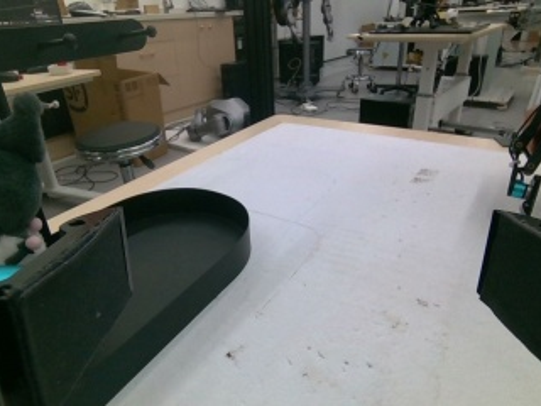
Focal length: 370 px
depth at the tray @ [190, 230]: 15 inches
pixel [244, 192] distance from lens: 18 inches
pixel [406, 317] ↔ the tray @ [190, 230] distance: 9 inches
